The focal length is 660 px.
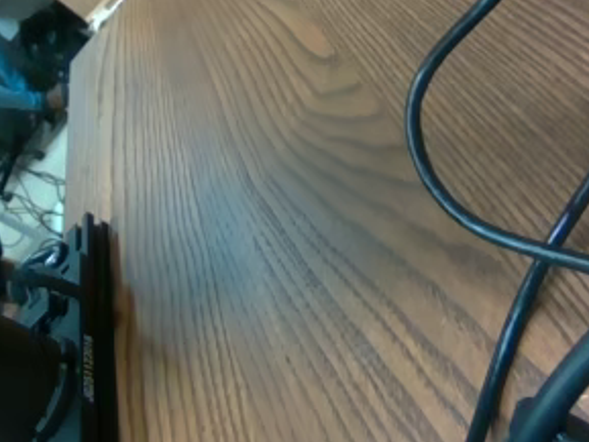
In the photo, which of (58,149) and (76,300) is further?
(58,149)

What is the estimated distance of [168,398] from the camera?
326 millimetres

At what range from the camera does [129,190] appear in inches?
18.93

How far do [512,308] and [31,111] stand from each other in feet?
11.16

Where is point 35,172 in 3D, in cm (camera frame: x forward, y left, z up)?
(304.7, 125.0, 23.5)

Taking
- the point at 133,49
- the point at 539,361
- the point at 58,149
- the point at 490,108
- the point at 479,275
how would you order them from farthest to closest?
the point at 58,149, the point at 133,49, the point at 490,108, the point at 479,275, the point at 539,361

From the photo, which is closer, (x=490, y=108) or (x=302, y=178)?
(x=490, y=108)

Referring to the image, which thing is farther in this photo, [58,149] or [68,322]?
[58,149]

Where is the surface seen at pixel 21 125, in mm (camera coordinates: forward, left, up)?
(3254, 1419, 497)

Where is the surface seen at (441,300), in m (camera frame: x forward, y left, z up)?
(0.249, -0.051, -0.028)

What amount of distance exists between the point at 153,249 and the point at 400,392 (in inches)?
8.37

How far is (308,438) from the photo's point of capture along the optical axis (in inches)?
10.13

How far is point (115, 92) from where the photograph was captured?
61.5cm

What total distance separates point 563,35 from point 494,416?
15.0 cm

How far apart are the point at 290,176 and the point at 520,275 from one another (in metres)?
0.14

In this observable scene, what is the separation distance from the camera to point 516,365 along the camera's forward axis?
0.22 metres

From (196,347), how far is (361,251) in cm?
10.0

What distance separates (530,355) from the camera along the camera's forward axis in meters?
0.22

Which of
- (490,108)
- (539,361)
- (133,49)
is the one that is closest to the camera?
(539,361)

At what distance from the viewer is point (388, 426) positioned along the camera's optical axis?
0.24 metres

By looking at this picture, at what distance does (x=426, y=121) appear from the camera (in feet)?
0.99

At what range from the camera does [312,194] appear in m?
0.33

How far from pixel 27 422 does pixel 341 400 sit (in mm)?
169
